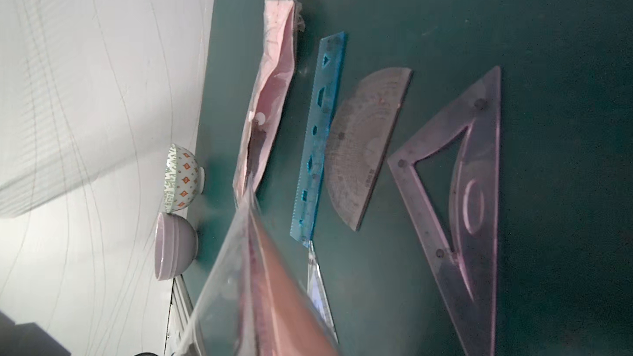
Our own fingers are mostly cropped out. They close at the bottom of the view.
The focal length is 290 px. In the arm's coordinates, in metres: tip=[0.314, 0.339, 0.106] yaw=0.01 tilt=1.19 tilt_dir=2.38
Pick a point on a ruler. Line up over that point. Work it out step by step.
Ruler: at (330, 51)
Spot straight below the gripper: (447, 327)
Error right in the image ≈ -0.065 m
Error up in the image ≈ 0.182 m
Image right, in the arm's axes = (cos(yaw), sin(yaw)) = (cos(0.01), sin(0.01)) = (1.000, 0.010)
Image up, in the arm's axes = (-sin(yaw), cos(yaw)) = (-0.010, 1.000)
Move = error right × image right + error up × image up = -0.065 × (1.000, 0.010) + 0.182 × (-0.010, 1.000) = (-0.067, 0.181) m
Target = tip + move = (0.314, 0.339) + (-0.067, 0.181) = (0.247, 0.520) m
Length of the move = √((-0.067)² + 0.181²) = 0.193 m
Lined up before moving (within 0.02 m)? 0.193 ≥ 0.02, so no
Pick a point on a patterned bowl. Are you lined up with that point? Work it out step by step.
Patterned bowl: at (185, 174)
Spot straight below the gripper: (447, 327)
Error right in the image ≈ -0.403 m
Error up in the image ≈ 0.163 m
Image right, in the arm's axes = (cos(yaw), sin(yaw)) = (cos(0.01), sin(0.01)) = (1.000, 0.010)
Image up, in the arm's axes = (-sin(yaw), cos(yaw)) = (-0.010, 1.000)
Move = error right × image right + error up × image up = -0.403 × (1.000, 0.010) + 0.163 × (-0.010, 1.000) = (-0.405, 0.159) m
Target = tip + move = (0.314, 0.339) + (-0.405, 0.159) = (-0.091, 0.498) m
Length of the move = √((-0.405)² + 0.159²) = 0.435 m
Lined up (within 0.02 m)? 0.435 ≥ 0.02, so no
